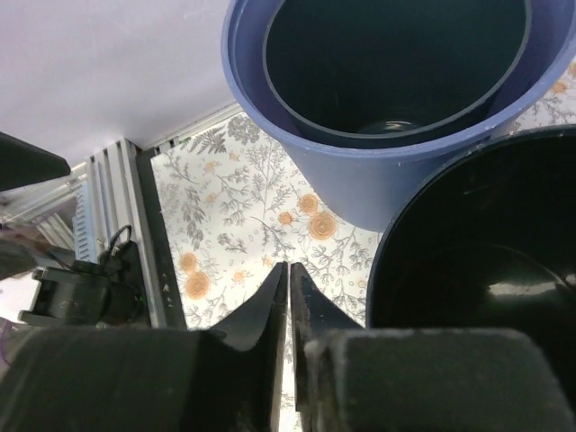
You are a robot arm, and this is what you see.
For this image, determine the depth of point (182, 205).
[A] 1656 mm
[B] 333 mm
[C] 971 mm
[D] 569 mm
[D] 569 mm
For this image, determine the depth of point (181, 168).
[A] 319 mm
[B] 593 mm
[B] 593 mm
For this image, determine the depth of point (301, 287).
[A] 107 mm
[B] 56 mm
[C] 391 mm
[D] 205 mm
[A] 107 mm
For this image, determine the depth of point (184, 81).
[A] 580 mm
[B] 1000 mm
[A] 580 mm
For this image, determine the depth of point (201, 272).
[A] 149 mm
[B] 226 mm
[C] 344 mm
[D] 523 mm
[D] 523 mm
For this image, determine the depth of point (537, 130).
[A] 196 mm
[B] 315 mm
[A] 196 mm
